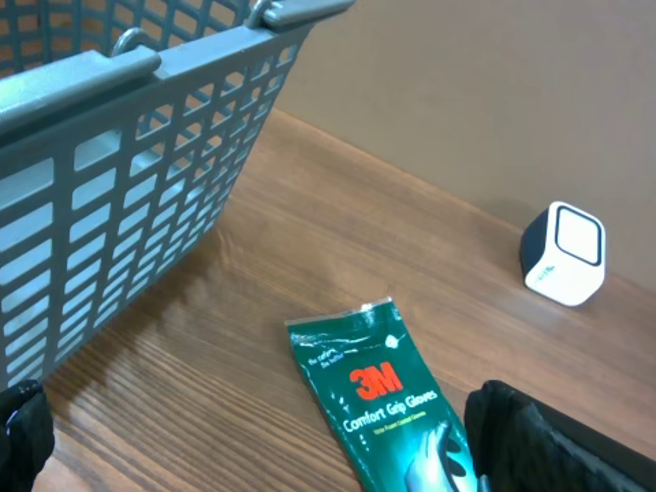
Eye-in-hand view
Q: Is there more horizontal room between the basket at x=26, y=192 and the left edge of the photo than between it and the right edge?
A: no
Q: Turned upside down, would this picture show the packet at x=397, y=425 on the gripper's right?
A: no
